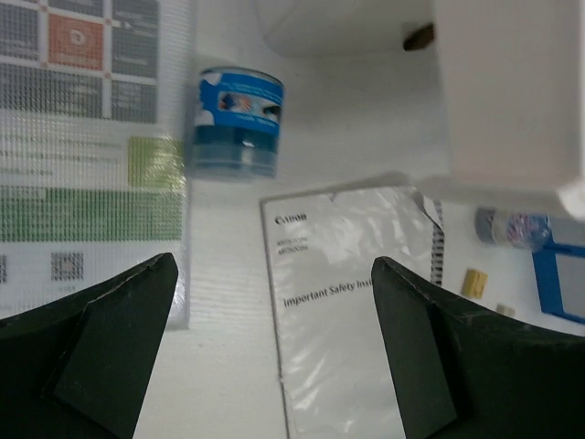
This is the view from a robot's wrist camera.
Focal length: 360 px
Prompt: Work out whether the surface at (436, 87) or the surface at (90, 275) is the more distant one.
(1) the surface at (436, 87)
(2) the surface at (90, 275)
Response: 1

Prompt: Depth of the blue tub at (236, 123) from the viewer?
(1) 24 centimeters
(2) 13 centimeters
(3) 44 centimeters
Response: 1

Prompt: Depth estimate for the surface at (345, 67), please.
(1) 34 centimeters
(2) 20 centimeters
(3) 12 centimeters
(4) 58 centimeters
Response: 1

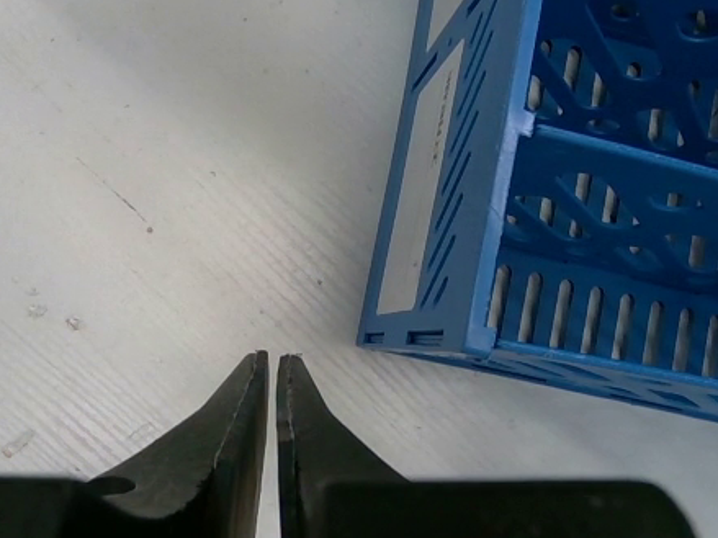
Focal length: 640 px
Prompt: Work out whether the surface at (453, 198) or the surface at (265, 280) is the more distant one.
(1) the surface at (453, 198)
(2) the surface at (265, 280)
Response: 2

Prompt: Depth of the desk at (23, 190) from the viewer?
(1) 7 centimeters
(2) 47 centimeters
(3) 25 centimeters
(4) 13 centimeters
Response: 3

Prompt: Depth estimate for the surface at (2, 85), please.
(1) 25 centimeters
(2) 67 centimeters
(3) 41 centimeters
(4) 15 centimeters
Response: 1

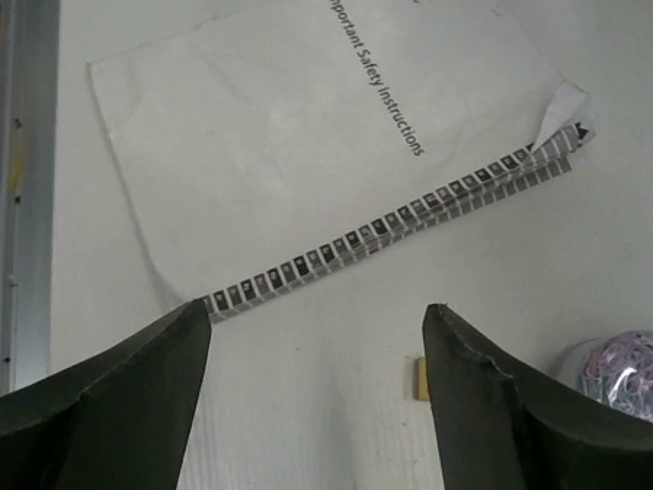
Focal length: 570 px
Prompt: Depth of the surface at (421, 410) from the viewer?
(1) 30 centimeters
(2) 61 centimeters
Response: 1

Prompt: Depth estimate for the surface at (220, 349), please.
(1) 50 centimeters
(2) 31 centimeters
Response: 2

